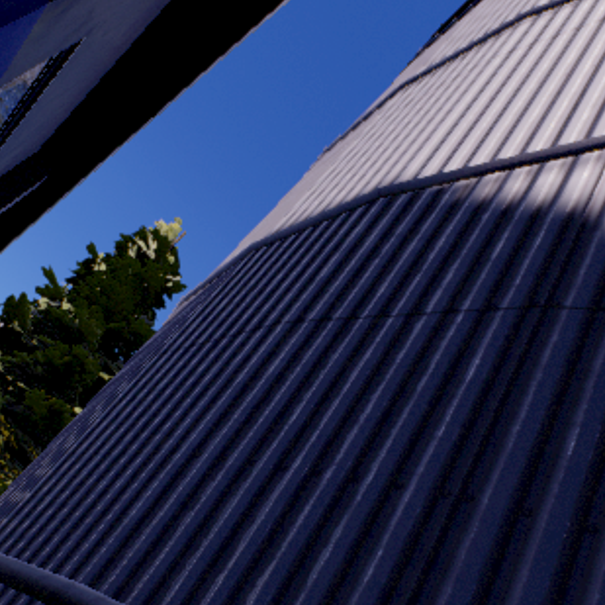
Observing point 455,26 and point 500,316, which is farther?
point 455,26

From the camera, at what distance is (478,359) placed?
8.08 feet

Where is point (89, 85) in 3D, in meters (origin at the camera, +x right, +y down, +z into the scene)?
(-3.60, -3.61, 11.04)

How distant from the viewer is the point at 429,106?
224 inches

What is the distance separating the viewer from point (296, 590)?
1.95m

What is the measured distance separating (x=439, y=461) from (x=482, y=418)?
227 mm

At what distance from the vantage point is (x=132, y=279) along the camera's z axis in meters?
17.6

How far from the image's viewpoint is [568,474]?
6.18 feet

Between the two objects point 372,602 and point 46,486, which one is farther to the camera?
point 46,486

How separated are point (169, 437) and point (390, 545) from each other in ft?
5.22

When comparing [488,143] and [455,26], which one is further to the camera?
[455,26]

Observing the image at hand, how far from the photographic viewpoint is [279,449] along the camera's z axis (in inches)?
103

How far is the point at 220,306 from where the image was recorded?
4628mm

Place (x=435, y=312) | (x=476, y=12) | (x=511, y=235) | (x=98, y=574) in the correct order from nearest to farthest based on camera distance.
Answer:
(x=98, y=574) → (x=435, y=312) → (x=511, y=235) → (x=476, y=12)

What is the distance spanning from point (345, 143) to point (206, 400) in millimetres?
4584

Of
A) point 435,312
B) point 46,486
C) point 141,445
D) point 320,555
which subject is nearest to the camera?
point 320,555

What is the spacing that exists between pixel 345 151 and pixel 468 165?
8.22 ft

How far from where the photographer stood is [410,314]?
9.75ft

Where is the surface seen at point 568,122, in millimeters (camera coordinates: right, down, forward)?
(1588, -1052, 3855)

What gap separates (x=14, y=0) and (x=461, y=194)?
2.65m

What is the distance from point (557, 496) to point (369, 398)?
3.01 feet

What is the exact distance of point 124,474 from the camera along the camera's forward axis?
10.3ft

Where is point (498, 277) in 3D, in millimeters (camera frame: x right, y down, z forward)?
(891, -103, 2871)
